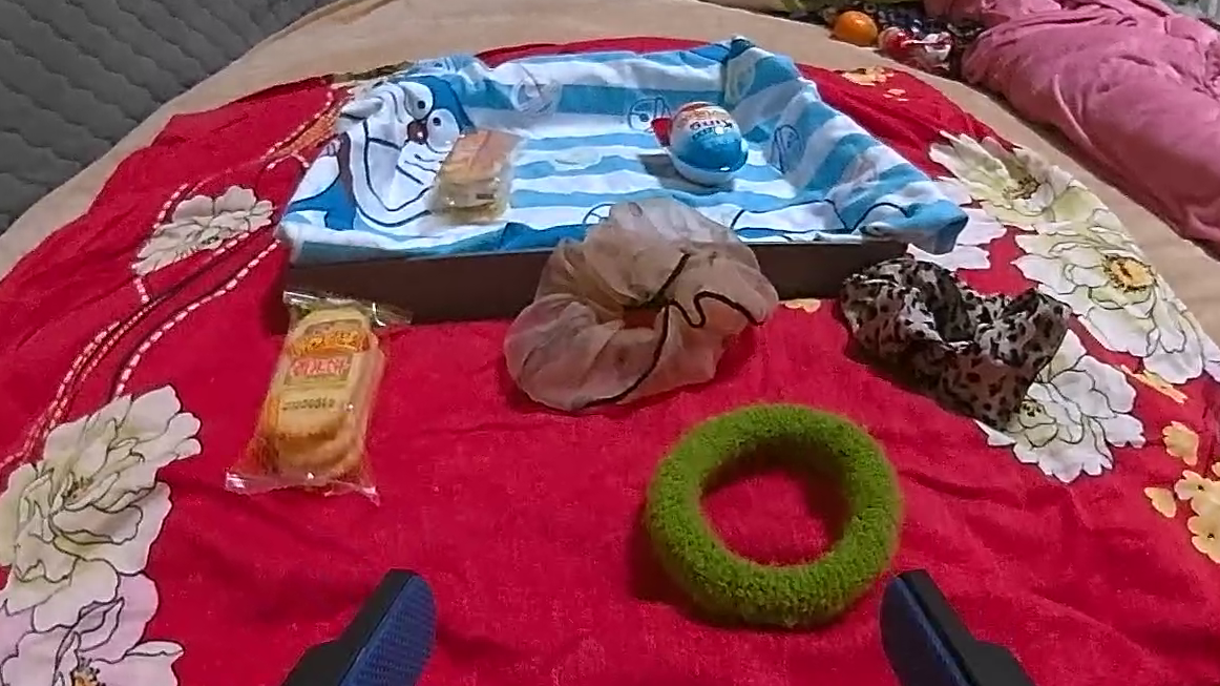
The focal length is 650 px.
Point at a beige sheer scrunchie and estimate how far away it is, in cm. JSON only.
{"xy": [638, 308], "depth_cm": 24.3}
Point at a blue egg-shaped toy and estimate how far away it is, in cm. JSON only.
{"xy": [707, 140], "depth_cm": 36.0}
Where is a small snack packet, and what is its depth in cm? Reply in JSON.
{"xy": [476, 171], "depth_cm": 34.1}
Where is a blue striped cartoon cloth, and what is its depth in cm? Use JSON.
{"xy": [591, 166], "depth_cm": 39.9}
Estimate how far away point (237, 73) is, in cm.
65.0
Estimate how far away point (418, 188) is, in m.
0.377
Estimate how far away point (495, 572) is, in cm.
18.4
